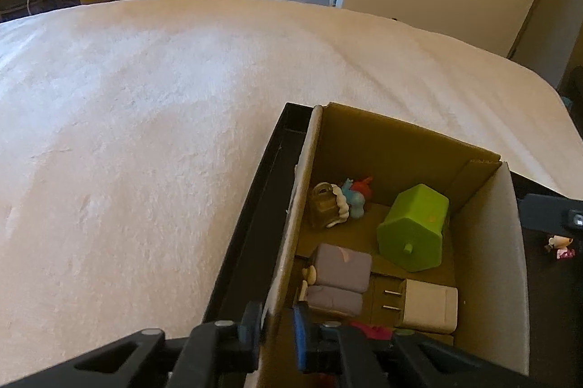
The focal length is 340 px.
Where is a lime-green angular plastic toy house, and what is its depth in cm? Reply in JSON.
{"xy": [416, 226], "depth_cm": 20.8}
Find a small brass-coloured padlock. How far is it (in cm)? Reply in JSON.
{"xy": [323, 201], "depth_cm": 23.3}
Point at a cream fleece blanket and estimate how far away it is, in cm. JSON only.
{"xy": [111, 145], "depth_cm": 29.9}
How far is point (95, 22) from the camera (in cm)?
46.3
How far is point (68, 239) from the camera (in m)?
0.242
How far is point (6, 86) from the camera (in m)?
0.366
